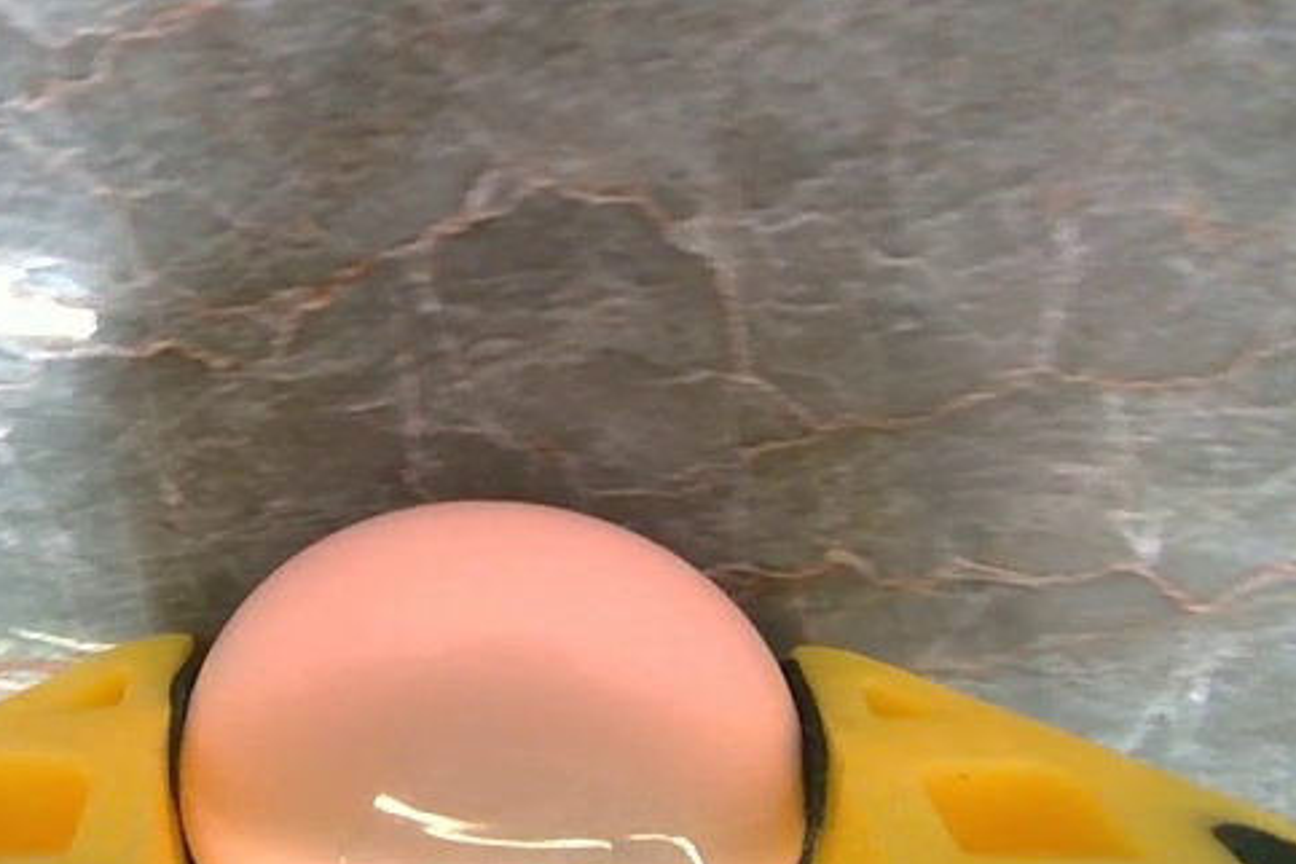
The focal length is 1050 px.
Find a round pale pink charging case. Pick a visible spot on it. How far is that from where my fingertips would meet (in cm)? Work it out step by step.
Where the fingertips would meet: at (516, 705), depth: about 9.3 cm
Round pale pink charging case: at (492, 733), depth: about 6.9 cm
Forward = object depth - fingertip depth = 6.9 - 9.3 = -2.4 cm
Right of the fingertips: about -0.2 cm
Down from the fingertips: about -0.7 cm
Straight-line distance = sqrt(forward^2 + right^2 + down^2) = sqrt((-2.4)^2 + (-0.2)^2 + (-0.7)^2) = 2.5 cm
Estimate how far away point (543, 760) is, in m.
0.069
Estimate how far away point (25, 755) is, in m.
0.070
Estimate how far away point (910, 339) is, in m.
0.079
